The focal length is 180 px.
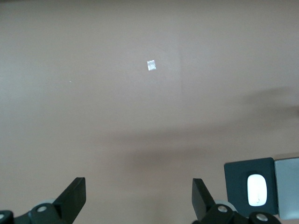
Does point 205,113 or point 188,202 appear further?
point 188,202

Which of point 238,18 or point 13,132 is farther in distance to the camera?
point 13,132

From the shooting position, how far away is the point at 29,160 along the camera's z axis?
65.6cm

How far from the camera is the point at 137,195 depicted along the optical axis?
644mm

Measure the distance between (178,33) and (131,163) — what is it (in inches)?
18.04

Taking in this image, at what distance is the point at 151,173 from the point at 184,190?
0.132m

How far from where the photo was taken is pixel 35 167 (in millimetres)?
658

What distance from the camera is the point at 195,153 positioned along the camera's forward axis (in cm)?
61.2

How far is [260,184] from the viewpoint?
0.597 metres

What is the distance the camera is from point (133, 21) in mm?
572

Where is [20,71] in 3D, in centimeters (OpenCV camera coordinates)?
(-44.8, -14.8, 61.7)

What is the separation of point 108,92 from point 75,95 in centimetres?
11.4

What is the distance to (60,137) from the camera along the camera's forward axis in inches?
25.10

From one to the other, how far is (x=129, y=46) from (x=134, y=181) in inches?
18.12

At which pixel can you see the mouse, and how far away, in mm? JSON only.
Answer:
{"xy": [257, 189], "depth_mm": 600}

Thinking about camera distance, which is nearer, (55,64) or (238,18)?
(238,18)

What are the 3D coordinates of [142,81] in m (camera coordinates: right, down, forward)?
(-0.029, -0.106, 0.595)

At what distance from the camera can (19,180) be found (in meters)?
0.669
